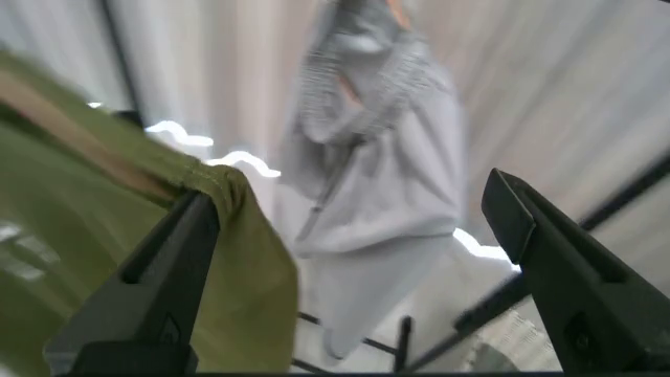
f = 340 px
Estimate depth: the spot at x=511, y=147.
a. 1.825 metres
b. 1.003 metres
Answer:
b. 1.003 metres
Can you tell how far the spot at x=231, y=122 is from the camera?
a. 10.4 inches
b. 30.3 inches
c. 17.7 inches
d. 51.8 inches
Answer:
d. 51.8 inches
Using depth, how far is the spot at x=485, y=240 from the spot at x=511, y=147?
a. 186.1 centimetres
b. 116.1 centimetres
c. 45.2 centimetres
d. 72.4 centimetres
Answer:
c. 45.2 centimetres
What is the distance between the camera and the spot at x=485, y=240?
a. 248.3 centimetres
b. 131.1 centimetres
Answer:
b. 131.1 centimetres
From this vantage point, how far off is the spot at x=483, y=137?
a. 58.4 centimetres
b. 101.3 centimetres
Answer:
b. 101.3 centimetres
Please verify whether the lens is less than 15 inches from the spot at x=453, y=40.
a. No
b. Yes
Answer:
a. No
